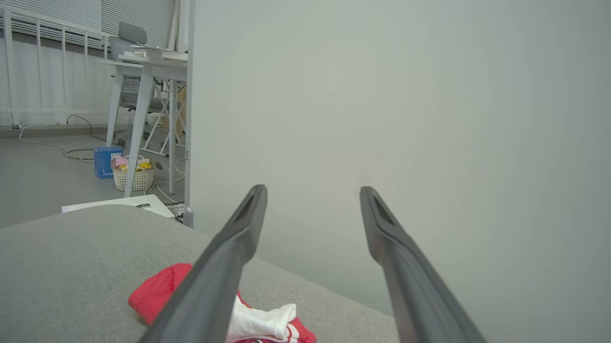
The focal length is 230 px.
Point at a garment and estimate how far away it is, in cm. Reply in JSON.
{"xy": [258, 327], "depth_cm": 22.6}
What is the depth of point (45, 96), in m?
2.18
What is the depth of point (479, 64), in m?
0.42
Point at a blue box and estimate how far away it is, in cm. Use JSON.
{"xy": [105, 153], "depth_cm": 151.5}
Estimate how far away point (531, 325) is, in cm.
43.2
